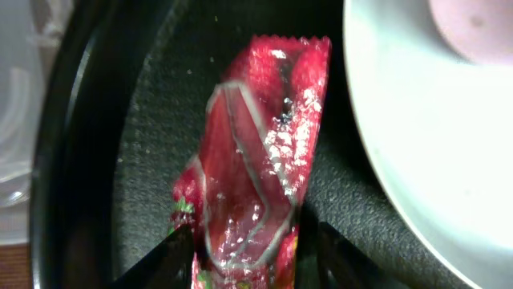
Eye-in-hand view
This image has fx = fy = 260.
| hand-frame displacement to the red wrapper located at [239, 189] | 0.2 inches to the left, 1.0 inches up, 0.3 inches back |
